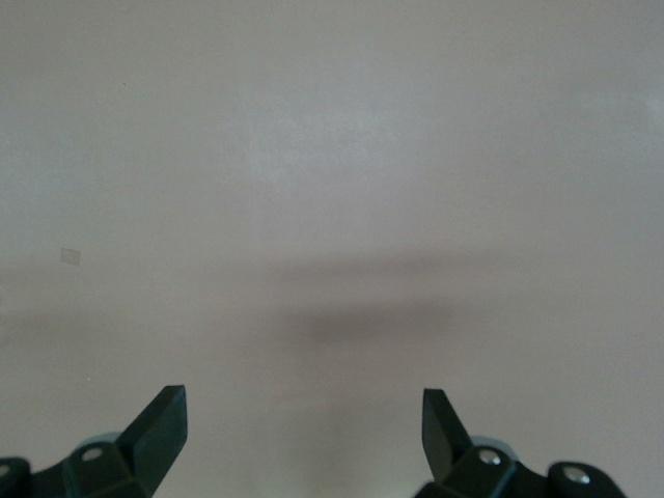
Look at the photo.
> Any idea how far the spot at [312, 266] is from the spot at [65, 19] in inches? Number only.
19
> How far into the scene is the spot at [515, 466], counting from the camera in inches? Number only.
4
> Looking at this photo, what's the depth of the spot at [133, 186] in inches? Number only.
22
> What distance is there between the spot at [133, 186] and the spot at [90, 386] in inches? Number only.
13
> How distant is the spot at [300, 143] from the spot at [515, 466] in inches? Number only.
20
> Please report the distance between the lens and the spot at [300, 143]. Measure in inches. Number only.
22
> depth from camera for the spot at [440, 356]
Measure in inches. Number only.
23
